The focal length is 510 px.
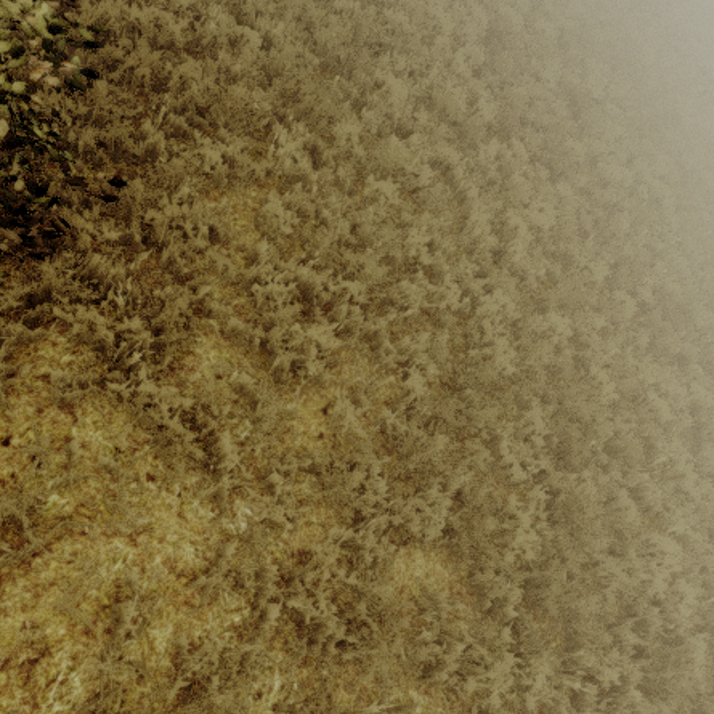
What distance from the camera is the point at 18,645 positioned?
3.58 m

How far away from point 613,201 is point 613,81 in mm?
5824

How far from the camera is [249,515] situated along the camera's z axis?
14.4ft

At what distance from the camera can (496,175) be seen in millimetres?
8256

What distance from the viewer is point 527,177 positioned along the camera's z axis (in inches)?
353

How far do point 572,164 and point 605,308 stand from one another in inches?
121

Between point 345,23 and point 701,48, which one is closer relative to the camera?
point 345,23

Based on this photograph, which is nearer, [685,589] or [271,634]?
[271,634]

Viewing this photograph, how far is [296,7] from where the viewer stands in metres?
6.87

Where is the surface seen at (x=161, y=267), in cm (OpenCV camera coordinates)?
(-176, -84, 488)

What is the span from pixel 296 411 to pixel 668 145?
13.8 metres

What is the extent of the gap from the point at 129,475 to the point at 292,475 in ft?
4.13

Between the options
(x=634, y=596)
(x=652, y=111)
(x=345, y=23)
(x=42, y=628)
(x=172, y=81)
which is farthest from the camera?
(x=652, y=111)

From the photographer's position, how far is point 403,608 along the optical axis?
456cm

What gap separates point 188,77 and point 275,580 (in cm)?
504

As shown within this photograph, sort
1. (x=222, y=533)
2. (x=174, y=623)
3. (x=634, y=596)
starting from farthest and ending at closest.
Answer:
(x=634, y=596), (x=222, y=533), (x=174, y=623)

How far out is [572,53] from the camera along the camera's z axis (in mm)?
12554

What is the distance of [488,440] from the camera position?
6045 millimetres

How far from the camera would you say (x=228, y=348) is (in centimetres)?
500

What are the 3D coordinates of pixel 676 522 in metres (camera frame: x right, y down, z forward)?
(4.71, 2.42, 7.26)

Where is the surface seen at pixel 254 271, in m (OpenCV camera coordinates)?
(-0.97, -0.84, 5.07)

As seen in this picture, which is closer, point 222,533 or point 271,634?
point 271,634

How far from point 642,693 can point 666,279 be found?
7270 millimetres
